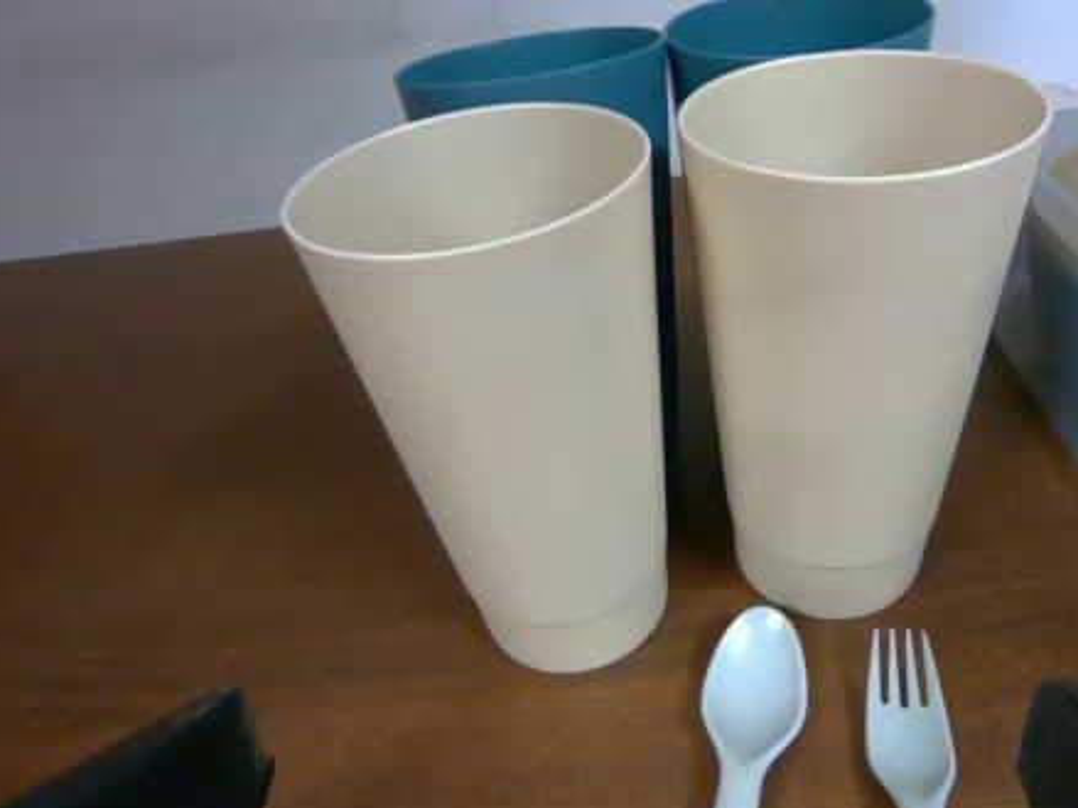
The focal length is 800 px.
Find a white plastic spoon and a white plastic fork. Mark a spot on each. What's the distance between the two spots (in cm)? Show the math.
White plastic spoon: pixel (755, 686), depth ≈ 25.7 cm
White plastic fork: pixel (907, 723), depth ≈ 24.5 cm
Gap in the image plane ≈ 4.6 cm
Depth gap = 25.7 − 24.5 = 1.2 cm
Distance = √(gap in the image plane² + depth gap²) = √(4.6² + 1.2²) = 4.8 cm
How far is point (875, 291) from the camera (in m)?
0.188
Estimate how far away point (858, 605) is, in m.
0.278
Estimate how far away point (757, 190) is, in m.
0.180
